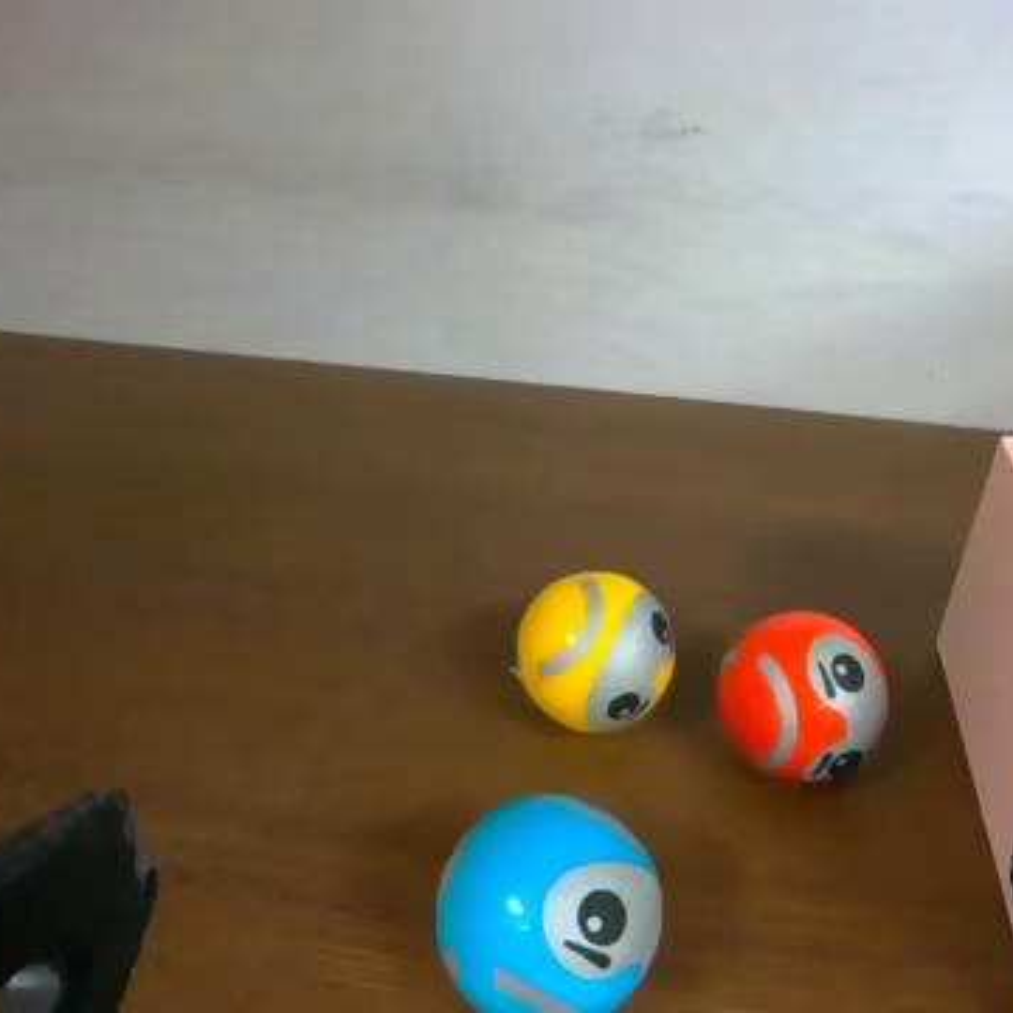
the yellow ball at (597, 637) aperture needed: 2.2 in.
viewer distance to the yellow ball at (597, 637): 12.6 in.
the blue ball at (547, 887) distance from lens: 8.7 in.
